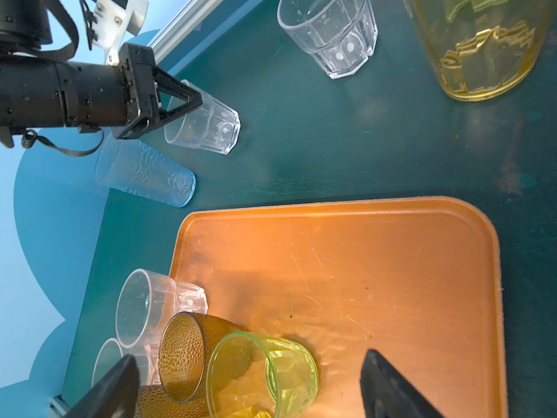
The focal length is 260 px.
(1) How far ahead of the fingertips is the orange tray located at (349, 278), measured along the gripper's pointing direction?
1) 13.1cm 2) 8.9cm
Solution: 1) 13.1cm
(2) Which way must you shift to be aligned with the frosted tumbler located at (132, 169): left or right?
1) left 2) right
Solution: 1) left
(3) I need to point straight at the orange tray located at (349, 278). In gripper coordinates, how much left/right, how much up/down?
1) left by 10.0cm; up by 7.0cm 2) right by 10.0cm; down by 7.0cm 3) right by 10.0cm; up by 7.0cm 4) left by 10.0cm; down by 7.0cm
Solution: 2) right by 10.0cm; down by 7.0cm
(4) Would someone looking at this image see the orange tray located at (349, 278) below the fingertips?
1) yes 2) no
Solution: 2) no
